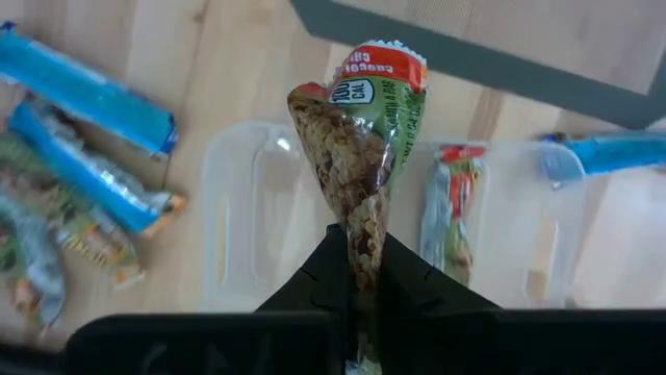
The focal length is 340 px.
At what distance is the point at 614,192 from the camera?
0.260m

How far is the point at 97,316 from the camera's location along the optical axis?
0.845 ft

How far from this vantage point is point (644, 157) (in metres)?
0.229

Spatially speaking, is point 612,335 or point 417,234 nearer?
point 612,335

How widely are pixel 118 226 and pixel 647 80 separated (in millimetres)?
398

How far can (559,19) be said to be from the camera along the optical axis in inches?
9.40

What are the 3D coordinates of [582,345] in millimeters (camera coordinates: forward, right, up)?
(37, 27, -17)

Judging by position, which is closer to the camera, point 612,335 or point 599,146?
point 612,335

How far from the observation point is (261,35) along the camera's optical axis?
0.232m

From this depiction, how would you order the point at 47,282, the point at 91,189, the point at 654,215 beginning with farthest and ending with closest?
the point at 654,215 > the point at 47,282 > the point at 91,189

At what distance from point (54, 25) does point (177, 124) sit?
0.101m

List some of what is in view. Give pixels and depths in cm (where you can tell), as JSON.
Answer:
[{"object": "similar bar", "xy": [450, 208], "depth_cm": 23.1}, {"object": "clear tub", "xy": [239, 198]}]

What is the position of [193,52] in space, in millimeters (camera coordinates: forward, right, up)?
(232, -95, 91)

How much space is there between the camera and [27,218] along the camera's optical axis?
0.758 ft

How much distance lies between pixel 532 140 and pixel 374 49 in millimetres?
201

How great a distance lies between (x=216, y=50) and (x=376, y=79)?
0.575 ft

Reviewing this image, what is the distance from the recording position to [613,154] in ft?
0.755

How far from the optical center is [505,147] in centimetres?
25.1
